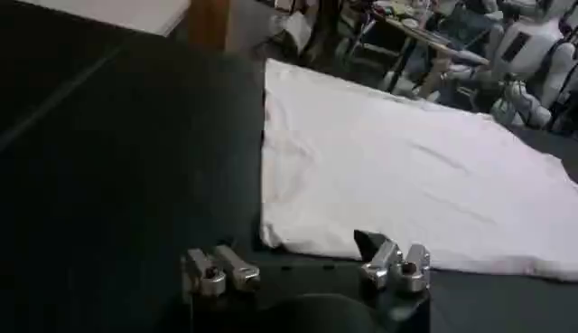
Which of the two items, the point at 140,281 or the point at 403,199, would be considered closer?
the point at 140,281

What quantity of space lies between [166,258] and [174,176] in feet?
0.341

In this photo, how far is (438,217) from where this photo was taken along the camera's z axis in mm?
358

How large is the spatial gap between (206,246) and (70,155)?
6.93 inches

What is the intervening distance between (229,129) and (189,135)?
56 millimetres

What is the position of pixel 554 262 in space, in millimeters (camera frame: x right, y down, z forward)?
(310, 112, 344)

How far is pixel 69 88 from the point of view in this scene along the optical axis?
38.9 centimetres

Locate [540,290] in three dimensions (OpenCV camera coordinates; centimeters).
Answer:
(26.9, 13.2, 31.4)

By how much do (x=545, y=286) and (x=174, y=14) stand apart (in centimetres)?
103.4

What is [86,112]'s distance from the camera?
36.2 centimetres

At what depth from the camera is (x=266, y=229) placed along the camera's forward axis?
275 millimetres

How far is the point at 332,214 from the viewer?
31.4 cm

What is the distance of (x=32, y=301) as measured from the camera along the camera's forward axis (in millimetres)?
187

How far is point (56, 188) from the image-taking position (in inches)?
10.36

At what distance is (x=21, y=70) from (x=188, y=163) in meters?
0.267

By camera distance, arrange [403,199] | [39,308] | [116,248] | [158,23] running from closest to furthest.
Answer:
[39,308] < [116,248] < [403,199] < [158,23]

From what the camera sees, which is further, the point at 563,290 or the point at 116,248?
the point at 563,290

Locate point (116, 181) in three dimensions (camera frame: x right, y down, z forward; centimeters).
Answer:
(-16.8, 1.5, 29.0)

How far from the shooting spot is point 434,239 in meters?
0.327

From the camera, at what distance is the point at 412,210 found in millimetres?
356

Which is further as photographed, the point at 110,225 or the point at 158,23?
the point at 158,23

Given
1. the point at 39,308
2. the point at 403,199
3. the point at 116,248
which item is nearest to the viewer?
the point at 39,308

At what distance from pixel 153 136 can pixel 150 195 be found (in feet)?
0.340
